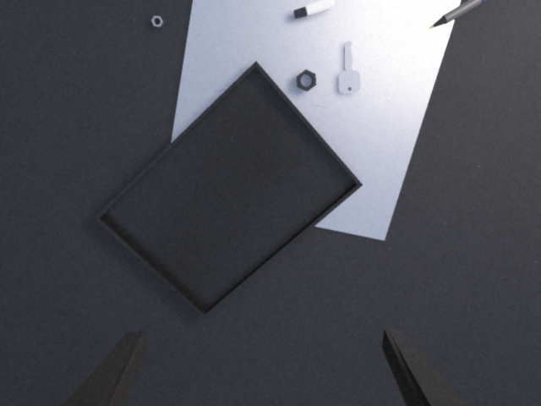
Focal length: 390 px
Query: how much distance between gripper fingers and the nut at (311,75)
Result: approximately 32 cm
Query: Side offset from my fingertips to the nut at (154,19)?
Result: 11 cm to the left
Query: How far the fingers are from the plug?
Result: approximately 35 cm
